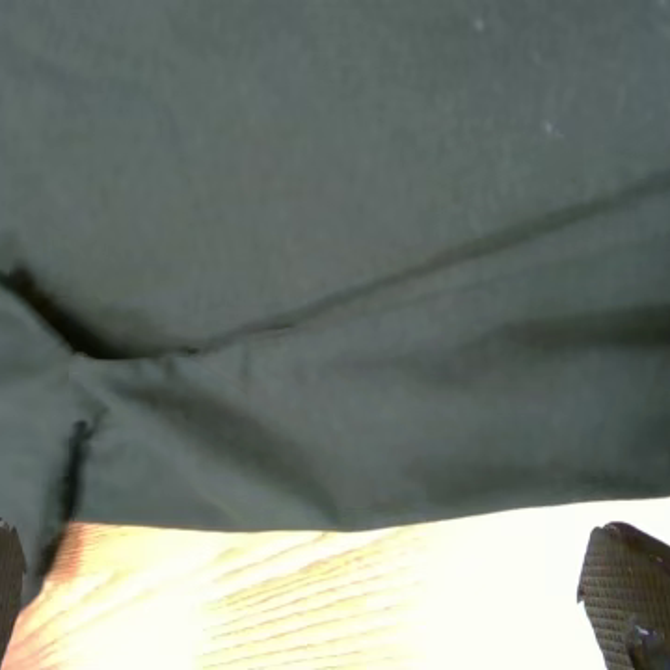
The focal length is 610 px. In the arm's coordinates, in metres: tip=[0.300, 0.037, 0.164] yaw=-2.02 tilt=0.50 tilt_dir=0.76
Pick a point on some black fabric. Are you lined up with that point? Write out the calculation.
Black fabric: pixel (453, 252)
Spot straight below the gripper: (498, 321)
Error right in the picture ≈ -0.021 m
Error up in the picture ≈ 0.027 m
Picture right, in the arm's axes = (cos(yaw), sin(yaw)) = (cos(-2.02), sin(-2.02)) = (-0.434, -0.901)
Picture up, in the arm's axes = (-sin(yaw), cos(yaw)) = (0.901, -0.434)
Move = error right * picture right + error up * picture up = -0.021 * (-0.434, -0.901) + 0.027 * (0.901, -0.434) = (0.033, 0.007) m
New position = tip + move = (0.300, 0.037) + (0.033, 0.007) = (0.333, 0.044) m
Length of the move = sqrt(0.033^2 + 0.007^2) = 0.034 m
Lined up (within 0.02 m)? 0.034 >= 0.02, so no
